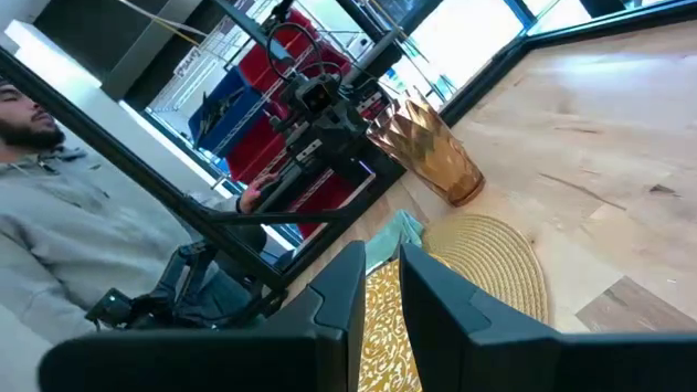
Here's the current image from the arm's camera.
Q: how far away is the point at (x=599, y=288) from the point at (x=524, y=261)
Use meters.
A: 0.074 meters
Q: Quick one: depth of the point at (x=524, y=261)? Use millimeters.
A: 324 millimeters
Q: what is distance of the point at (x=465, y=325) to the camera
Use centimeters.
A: 6.0 centimeters
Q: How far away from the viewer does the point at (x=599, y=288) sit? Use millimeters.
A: 253 millimeters
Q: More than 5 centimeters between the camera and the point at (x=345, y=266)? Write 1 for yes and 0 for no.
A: 1
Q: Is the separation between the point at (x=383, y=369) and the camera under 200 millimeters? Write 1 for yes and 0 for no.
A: 0
